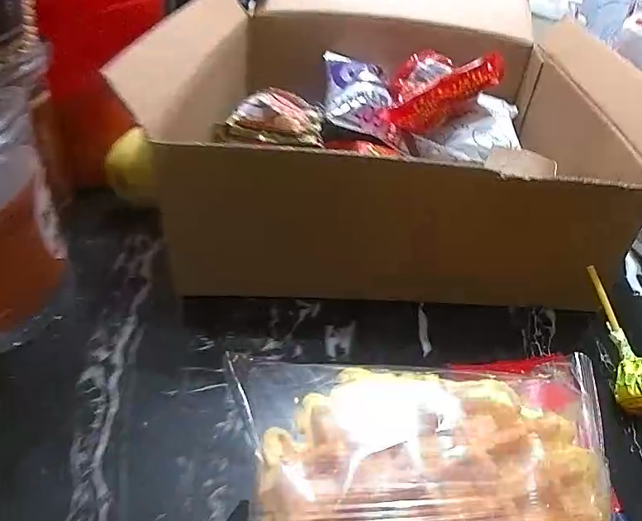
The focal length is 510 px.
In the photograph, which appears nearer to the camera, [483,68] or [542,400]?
[542,400]

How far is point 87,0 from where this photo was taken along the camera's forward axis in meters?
0.25

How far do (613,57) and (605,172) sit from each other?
0.09m

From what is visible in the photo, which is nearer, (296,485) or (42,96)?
(296,485)

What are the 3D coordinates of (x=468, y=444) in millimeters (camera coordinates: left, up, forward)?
(-30, -37, 95)

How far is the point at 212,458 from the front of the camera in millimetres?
190

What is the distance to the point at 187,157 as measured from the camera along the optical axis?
204 millimetres

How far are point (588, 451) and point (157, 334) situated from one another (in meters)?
0.20

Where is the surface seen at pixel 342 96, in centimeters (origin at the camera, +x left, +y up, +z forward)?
(-1.0, 11.4, 33.9)

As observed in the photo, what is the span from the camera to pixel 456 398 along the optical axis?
0.338 ft

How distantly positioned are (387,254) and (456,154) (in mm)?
142

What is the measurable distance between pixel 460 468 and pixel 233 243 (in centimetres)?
16.4

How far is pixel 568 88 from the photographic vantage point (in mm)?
318

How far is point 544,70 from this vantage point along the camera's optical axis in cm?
35.9

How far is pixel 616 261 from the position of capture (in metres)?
0.23

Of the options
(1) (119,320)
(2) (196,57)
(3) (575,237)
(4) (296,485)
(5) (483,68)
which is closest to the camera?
(4) (296,485)

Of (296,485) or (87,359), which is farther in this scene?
(87,359)

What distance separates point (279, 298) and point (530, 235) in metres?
0.13

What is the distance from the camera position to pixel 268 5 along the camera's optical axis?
0.38 metres

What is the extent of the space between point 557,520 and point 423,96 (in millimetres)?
285

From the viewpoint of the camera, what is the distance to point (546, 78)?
354 millimetres

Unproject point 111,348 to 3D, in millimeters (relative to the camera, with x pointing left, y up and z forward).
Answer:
(104, -37, 233)

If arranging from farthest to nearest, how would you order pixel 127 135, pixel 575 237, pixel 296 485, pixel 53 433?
pixel 127 135 → pixel 575 237 → pixel 53 433 → pixel 296 485
